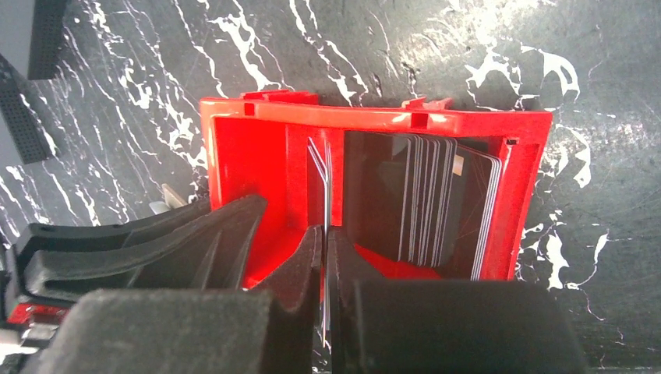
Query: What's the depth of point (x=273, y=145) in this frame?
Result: The camera is separated from point (x=273, y=145) by 9.4 inches.
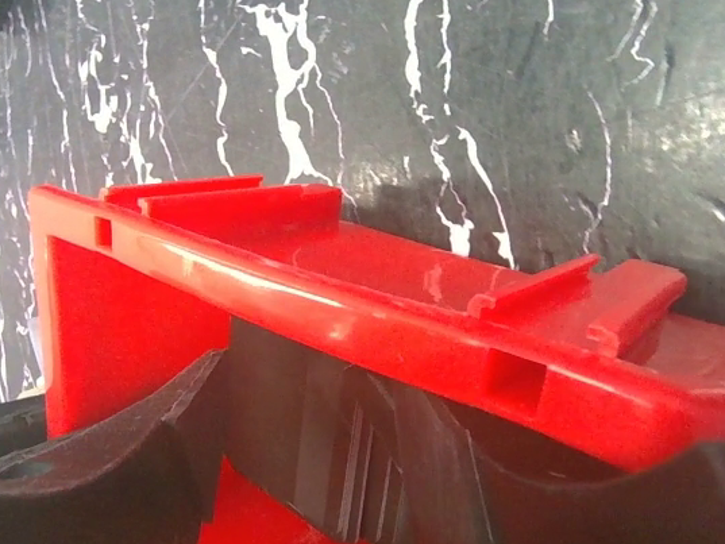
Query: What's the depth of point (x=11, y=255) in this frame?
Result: The camera is separated from point (x=11, y=255) by 14.9 inches.
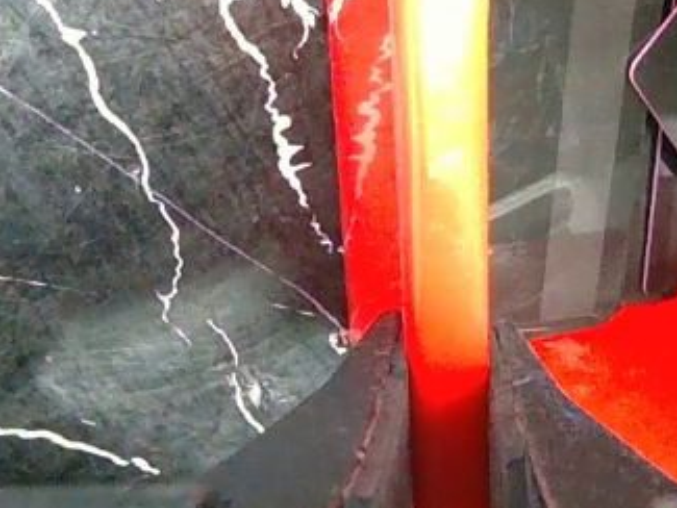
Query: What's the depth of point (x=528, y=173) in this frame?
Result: The camera is separated from point (x=528, y=173) by 7.4 inches.
